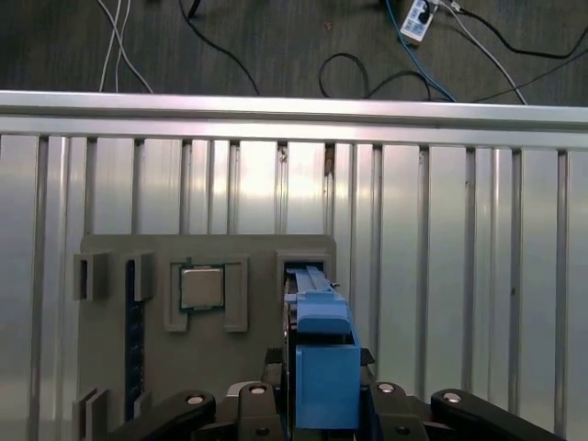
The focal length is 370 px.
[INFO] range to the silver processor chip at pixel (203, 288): 28.3 centimeters.
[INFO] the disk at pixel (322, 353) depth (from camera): 11.7 centimeters.
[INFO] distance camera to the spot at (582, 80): 116.7 centimeters.
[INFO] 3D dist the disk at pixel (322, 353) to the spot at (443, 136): 25.2 centimeters.
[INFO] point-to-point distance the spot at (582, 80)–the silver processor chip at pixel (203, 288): 143.6 centimeters.
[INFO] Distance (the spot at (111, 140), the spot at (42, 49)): 116.8 centimeters.
